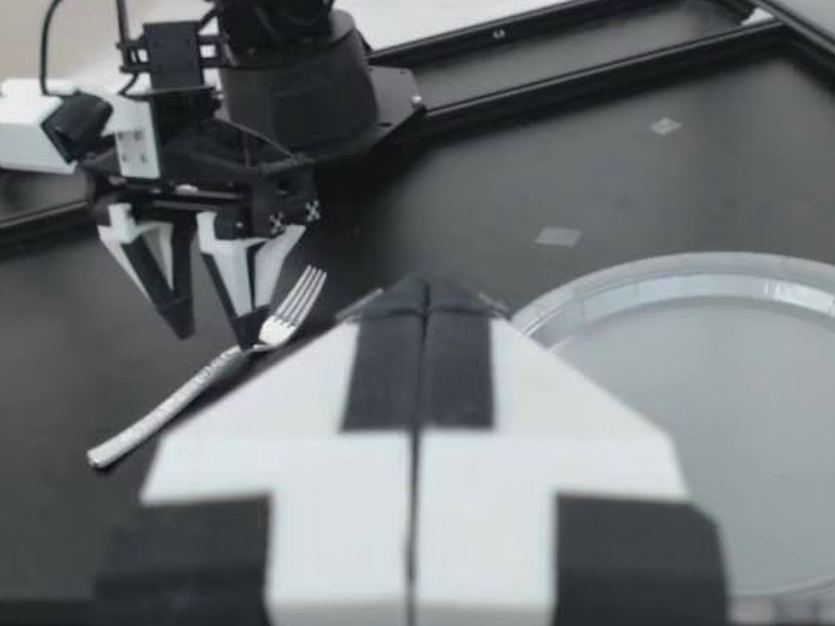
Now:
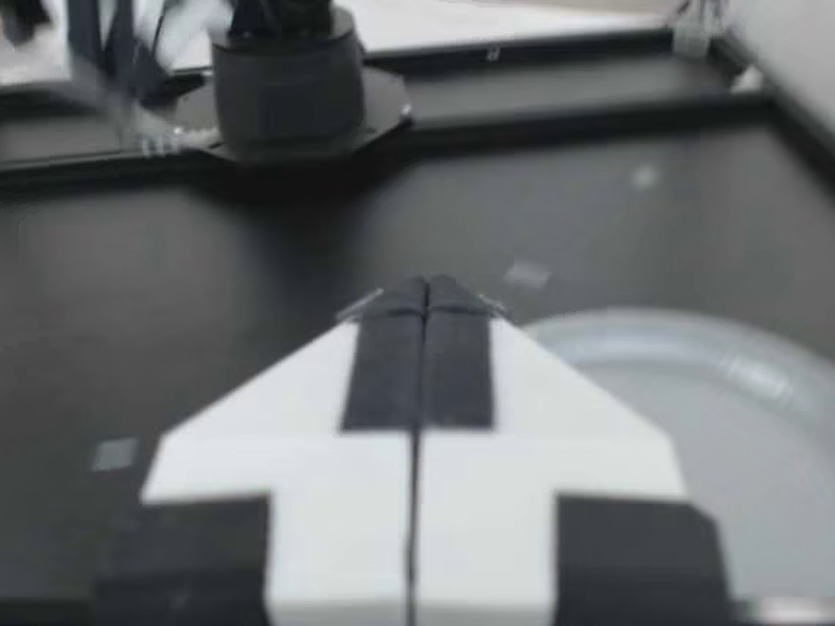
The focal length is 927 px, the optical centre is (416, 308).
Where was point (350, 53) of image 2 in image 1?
[353, 53]
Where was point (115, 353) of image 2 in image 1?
[162, 373]
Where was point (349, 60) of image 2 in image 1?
[353, 60]
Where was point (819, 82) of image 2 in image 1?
[833, 1]
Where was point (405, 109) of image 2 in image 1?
[416, 99]
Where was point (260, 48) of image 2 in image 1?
[265, 60]
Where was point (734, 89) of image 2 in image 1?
[746, 24]
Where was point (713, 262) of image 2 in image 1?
[745, 196]
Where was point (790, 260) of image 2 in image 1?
[825, 182]
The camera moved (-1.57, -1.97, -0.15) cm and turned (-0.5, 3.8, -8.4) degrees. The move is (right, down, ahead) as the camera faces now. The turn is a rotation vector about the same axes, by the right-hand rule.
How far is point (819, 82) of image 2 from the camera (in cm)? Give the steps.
Same point in image 1: (833, 1)
Lens distortion: small
Corrected for the turn = (833, 1) rotated by (0.5, -3.8, 8.4) degrees = (802, 59)
Parallax in y = 59 - 82 = -23 px
Pixels from centre = 59 - 308 = -249 px
Depth = (focal length * move down - pixels from centre * move ahead) / parallax = (927 * (-1.97) - (-249) * (-0.15)) / (-23) = (-1826.19 - 37.35) / (-23) = -1863.54 / (-23) = 81.0 cm
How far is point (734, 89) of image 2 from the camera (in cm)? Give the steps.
Same point in image 1: (746, 24)
Lens distortion: small
Corrected for the turn = (746, 24) rotated by (0.5, -3.8, 8.4) degrees = (717, 67)
Parallax in y = 67 - 89 = -22 px
Pixels from centre = 67 - 308 = -241 px
Depth = (focal length * move down - pixels from centre * move ahead) / parallax = (927 * (-1.97) - (-241) * (-0.15)) / (-22) = (-1826.19 - 36.15) / (-22) = -1862.34 / (-22) = 84.7 cm
